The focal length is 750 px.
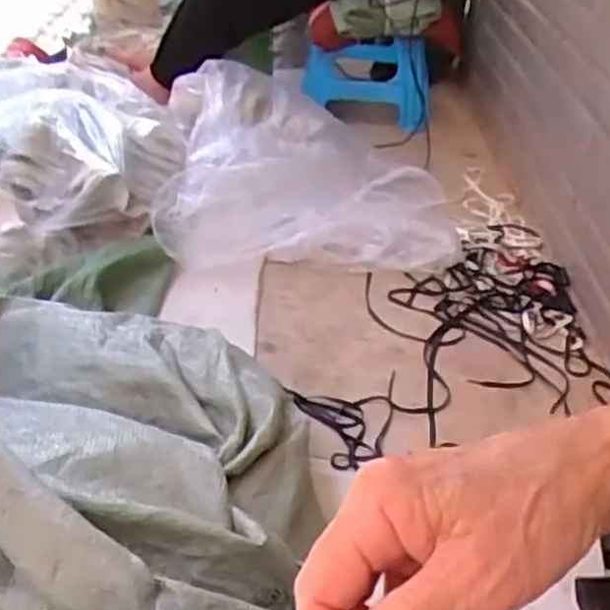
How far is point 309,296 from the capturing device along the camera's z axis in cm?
132.0

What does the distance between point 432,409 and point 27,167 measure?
0.793 metres

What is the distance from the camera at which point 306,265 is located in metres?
1.364

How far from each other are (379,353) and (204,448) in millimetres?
501

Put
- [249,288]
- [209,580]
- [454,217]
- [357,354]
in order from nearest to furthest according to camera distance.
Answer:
1. [209,580]
2. [357,354]
3. [249,288]
4. [454,217]

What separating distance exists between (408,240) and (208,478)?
0.780m

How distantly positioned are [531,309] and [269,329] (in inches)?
17.24

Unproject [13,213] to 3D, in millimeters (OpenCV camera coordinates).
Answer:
(-477, -149, 1240)

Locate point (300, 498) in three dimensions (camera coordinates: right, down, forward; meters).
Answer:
(-0.005, 0.195, 0.764)

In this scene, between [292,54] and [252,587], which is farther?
[292,54]

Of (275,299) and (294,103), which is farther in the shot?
(294,103)

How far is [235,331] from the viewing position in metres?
1.323

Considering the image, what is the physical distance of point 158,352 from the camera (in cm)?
85.6

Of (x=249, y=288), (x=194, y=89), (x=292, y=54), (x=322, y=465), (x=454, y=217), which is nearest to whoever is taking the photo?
(x=322, y=465)

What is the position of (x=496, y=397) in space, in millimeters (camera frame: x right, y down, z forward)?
(278, 134, 1089)

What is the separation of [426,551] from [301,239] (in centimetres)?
110.3

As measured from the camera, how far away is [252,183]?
133.1cm

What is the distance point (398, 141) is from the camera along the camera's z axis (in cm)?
183.5

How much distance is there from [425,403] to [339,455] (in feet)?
0.543

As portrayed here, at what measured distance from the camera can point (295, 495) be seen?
0.741m

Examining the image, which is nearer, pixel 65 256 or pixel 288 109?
pixel 65 256

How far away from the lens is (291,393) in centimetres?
107.0

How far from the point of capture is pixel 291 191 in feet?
4.567
